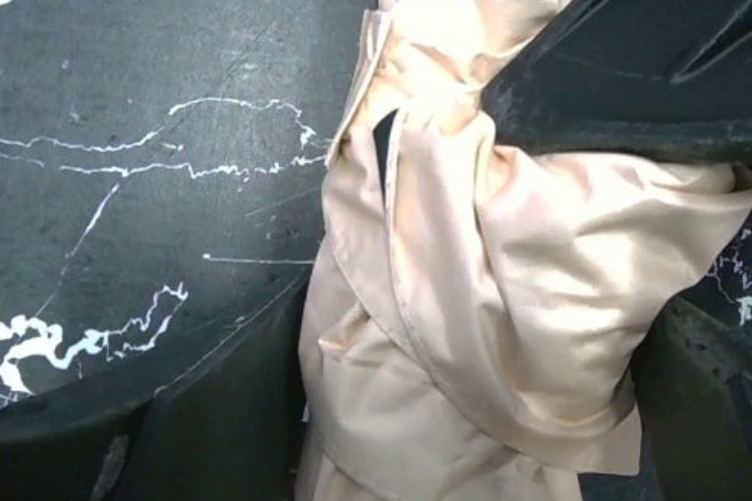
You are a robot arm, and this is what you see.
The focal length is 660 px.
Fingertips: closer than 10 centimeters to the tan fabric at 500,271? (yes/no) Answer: Yes
